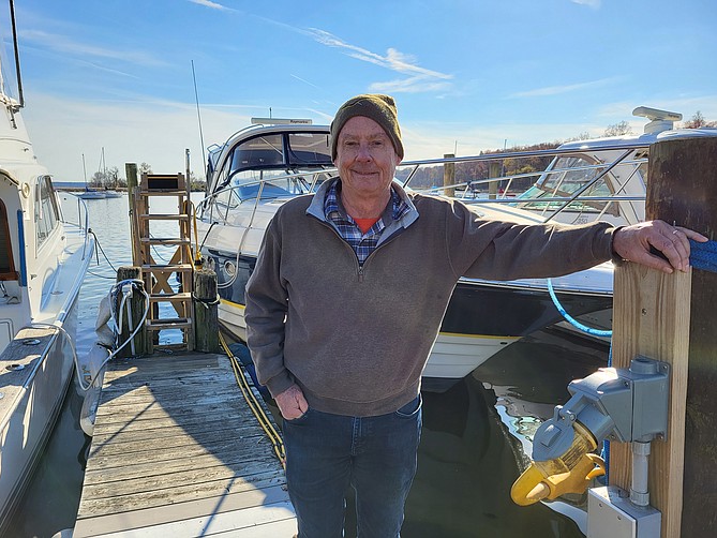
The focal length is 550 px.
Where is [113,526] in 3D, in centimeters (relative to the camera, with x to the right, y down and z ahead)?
(-133, 140, 298)

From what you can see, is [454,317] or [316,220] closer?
[316,220]

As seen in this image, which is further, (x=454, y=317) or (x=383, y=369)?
(x=454, y=317)

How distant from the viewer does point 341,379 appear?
188 centimetres

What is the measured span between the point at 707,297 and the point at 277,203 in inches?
220

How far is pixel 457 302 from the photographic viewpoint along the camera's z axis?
16.6ft

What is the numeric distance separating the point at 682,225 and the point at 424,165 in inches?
144

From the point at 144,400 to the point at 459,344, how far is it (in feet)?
9.47

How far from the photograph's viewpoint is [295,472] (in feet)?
6.66

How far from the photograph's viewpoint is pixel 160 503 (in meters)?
3.21

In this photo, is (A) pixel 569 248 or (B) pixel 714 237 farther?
(A) pixel 569 248

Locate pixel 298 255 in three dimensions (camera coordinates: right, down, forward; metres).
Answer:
(-0.21, -0.05, 1.90)

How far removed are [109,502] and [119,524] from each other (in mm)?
244

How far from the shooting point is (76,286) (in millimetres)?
6528

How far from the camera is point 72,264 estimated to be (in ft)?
24.7

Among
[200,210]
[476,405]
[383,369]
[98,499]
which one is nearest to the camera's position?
[383,369]

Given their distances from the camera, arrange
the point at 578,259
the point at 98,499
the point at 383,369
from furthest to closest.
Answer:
1. the point at 98,499
2. the point at 383,369
3. the point at 578,259

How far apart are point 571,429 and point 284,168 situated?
660 centimetres

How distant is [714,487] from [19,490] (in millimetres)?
4286

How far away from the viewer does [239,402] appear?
466cm

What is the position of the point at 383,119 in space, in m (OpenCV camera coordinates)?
(0.08, -0.51, 1.87)

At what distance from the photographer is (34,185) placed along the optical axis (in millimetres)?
5801

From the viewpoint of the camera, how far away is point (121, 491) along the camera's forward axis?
3.31 metres
